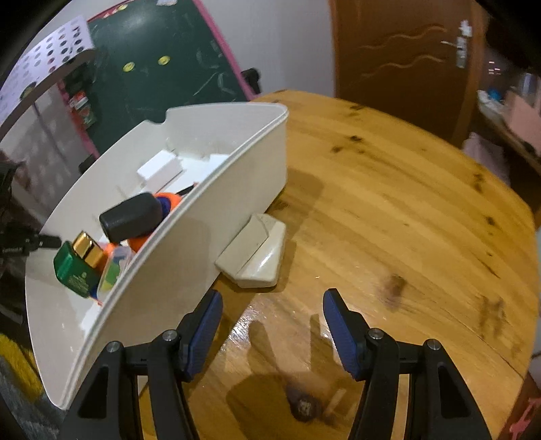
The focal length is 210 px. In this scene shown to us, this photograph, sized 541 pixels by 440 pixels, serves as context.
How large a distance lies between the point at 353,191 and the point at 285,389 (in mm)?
199

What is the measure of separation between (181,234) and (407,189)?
0.24 meters

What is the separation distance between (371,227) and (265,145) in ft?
0.40

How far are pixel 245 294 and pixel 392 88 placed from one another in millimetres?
1360

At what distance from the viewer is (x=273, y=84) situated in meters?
0.84

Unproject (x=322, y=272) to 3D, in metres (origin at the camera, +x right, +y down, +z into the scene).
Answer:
(0.040, 0.028, 0.167)

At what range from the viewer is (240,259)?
156 millimetres

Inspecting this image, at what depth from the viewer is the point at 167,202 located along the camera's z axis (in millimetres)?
188

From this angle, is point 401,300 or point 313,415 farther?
point 401,300

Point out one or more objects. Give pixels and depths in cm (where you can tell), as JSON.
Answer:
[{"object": "wooden door", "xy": [399, 51]}, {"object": "beige flat case", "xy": [254, 252], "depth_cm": 15.7}, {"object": "round wooden table", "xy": [406, 210], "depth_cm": 18.9}, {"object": "bin", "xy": [189, 237], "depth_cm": 12.2}]

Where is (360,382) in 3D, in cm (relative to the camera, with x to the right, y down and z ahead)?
(6.1, 10.2, 11.3)

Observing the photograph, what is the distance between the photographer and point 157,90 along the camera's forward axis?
0.40 m

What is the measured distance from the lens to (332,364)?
0.13 m

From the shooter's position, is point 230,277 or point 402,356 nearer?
point 402,356

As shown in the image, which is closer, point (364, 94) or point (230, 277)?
point (230, 277)

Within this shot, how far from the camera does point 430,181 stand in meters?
0.21

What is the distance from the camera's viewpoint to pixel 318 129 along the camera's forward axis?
295mm

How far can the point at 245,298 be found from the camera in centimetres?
16.3
